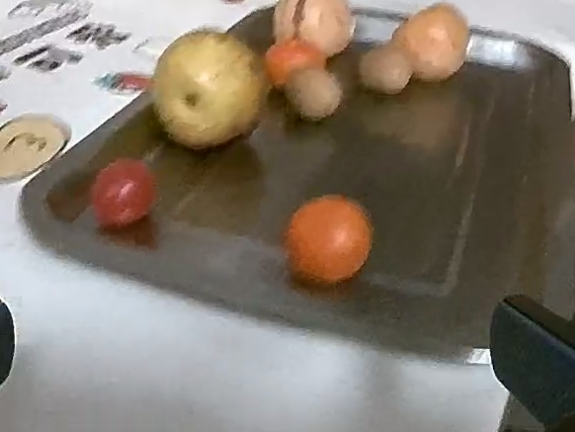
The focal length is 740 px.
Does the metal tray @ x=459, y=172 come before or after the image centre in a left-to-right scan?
after
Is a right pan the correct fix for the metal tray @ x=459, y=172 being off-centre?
yes
